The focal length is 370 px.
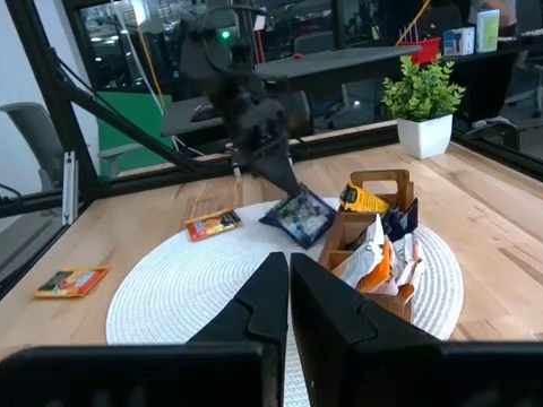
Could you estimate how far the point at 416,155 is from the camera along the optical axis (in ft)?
2.169

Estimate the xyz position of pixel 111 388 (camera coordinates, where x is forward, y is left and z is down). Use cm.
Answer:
(3.5, 1.6, 1.8)

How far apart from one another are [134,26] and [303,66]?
9.778ft

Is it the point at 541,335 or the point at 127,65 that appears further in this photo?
the point at 127,65

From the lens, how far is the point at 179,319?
1.179ft

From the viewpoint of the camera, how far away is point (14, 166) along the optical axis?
278.5cm

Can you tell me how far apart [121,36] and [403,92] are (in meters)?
3.644

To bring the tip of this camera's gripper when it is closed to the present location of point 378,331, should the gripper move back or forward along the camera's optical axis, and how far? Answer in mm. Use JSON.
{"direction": "back", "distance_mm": 46}

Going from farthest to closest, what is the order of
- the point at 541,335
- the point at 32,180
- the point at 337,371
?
the point at 32,180, the point at 541,335, the point at 337,371

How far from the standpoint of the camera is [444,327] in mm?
298

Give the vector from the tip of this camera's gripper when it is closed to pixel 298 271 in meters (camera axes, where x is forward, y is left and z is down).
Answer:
(-0.018, 0.000, -0.002)

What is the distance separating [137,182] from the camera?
0.761 m

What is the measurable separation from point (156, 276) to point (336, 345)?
1.339 ft

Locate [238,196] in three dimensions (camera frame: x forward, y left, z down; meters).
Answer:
(0.644, 0.059, -0.013)

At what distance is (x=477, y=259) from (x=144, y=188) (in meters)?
0.615

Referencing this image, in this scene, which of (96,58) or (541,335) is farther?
(96,58)

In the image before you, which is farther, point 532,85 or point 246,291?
point 532,85

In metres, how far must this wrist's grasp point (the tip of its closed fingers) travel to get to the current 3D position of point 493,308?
0.277

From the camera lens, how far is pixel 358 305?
0.073 metres

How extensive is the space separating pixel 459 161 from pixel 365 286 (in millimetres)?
440

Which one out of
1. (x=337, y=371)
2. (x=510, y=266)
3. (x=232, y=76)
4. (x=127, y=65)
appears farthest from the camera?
(x=127, y=65)

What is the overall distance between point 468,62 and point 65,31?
3.523 meters

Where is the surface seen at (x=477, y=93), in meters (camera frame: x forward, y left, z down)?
(2.616, -1.445, -0.774)

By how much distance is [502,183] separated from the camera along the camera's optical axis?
0.514 meters

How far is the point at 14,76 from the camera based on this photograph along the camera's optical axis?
2.851m

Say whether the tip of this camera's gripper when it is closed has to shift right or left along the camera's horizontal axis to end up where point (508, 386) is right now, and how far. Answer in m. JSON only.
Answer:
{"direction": "right", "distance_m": 0.017}

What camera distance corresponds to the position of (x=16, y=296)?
0.450m
